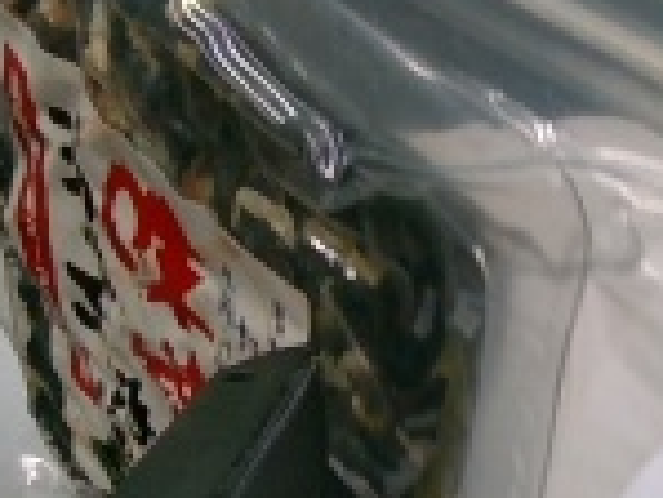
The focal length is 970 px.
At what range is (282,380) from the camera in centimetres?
9.5

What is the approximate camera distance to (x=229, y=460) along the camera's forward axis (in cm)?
8.0

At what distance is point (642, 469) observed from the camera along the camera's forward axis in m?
0.333

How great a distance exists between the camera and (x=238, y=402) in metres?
0.091

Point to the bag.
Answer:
(255, 188)
